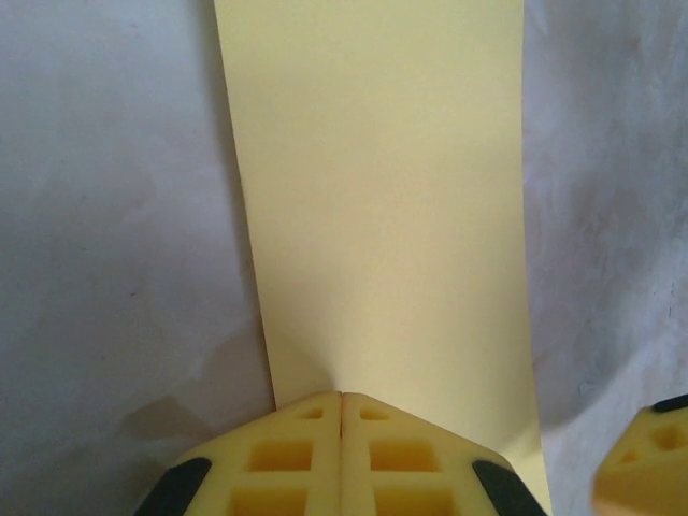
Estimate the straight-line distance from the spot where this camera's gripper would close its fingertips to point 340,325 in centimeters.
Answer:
2.0

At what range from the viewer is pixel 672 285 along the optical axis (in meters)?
0.25

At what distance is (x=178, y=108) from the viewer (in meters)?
0.07

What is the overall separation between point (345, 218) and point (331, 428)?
4.4 cm

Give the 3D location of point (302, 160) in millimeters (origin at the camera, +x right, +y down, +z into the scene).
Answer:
(-7, -21, 86)

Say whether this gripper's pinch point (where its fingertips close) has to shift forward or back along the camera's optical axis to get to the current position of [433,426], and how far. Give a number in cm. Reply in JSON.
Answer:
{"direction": "back", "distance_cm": 1.8}

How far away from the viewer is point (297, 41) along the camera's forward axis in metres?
0.08

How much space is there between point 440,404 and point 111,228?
9.5 cm

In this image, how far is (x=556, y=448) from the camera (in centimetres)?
16.8

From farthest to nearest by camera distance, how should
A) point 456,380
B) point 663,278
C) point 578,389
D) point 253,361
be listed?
point 663,278
point 578,389
point 456,380
point 253,361

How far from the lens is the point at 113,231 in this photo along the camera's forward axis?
0.07 metres

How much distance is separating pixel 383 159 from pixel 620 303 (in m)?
0.16

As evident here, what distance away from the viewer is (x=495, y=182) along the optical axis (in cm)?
12.9

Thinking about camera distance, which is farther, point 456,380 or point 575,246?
point 575,246

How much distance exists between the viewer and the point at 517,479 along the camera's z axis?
0.197ft

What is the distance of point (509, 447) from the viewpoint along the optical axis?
0.14m

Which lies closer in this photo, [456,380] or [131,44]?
[131,44]

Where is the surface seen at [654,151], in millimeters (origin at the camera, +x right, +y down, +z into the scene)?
(160, -56, 210)

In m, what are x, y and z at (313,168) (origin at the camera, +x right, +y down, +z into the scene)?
(-0.005, -0.019, 0.088)

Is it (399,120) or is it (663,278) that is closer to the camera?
(399,120)

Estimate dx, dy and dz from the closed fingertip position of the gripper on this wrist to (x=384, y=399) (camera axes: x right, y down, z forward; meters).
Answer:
(0.011, 0.000, 0.012)

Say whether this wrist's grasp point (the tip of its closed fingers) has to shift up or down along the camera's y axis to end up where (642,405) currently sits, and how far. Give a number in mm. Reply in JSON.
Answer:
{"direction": "down", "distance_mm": 44}

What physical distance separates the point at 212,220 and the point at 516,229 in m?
0.10

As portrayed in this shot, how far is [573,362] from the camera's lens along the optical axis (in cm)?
17.1

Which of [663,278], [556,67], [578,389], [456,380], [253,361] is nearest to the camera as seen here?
[253,361]

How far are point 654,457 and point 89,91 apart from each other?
0.569 ft
